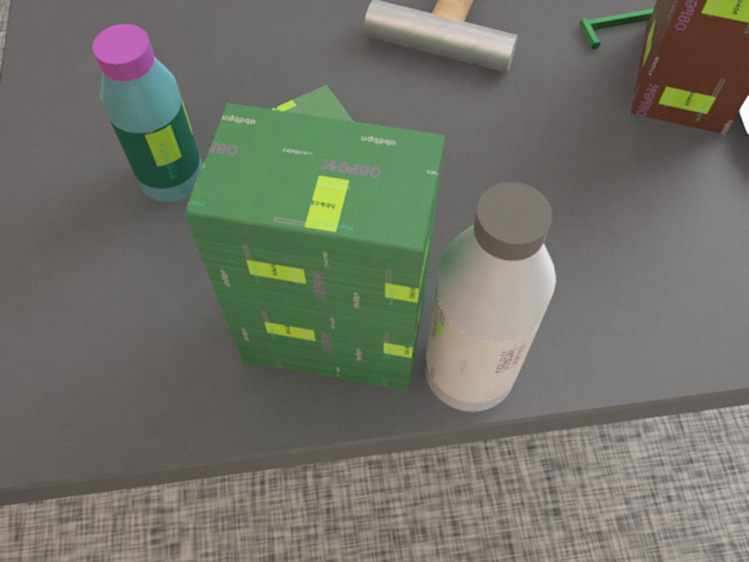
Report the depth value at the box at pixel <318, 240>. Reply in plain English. Relative to the camera, the box at pixel <318, 240> sits at a depth of 31.0 centimetres.
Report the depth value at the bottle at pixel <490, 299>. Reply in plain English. Relative to the camera, the bottle at pixel <490, 299> sits at a depth of 32.6 centimetres.
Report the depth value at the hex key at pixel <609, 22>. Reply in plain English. Relative to the camera, the hex key at pixel <609, 22> sits at a depth of 57.8 centimetres.
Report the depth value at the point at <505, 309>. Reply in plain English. Relative to the camera, the point at <505, 309> sits at a depth of 32.8 centimetres.
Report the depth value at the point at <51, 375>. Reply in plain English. Relative to the camera, the point at <51, 375> sits at a depth of 44.4 centimetres.
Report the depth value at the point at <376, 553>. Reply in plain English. Relative to the camera, the point at <376, 553> sits at a depth of 103.7 centimetres.
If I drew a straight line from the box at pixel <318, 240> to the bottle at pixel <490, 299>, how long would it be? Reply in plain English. The direct distance between the box at pixel <318, 240> and the bottle at pixel <490, 299> works out to 7.8 centimetres.
